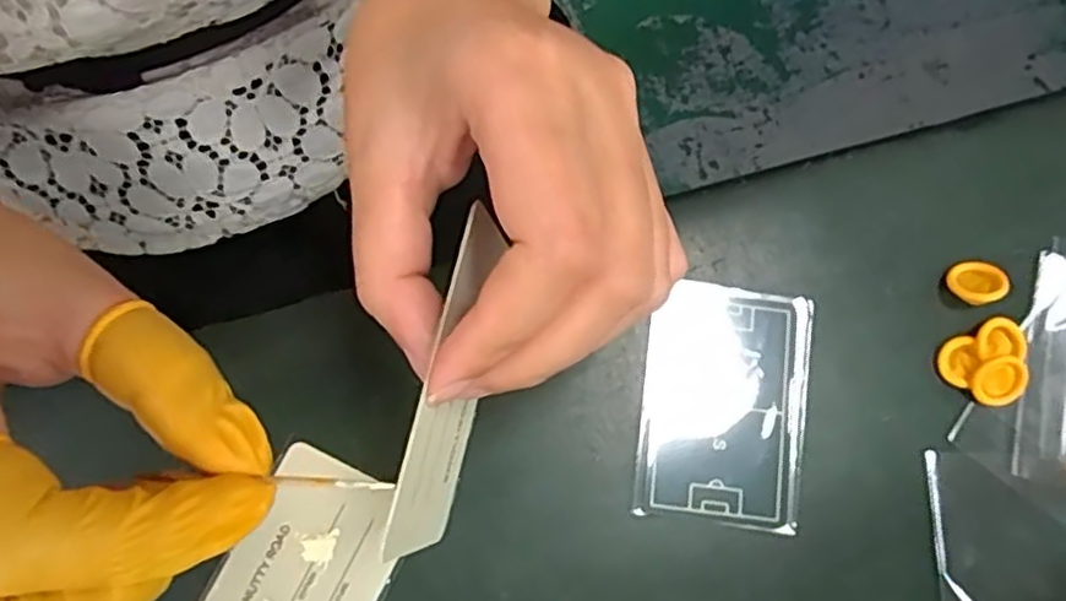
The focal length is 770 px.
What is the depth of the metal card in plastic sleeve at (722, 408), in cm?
28.9
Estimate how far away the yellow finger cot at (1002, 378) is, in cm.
29.0
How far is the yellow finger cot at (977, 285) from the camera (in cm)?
29.6
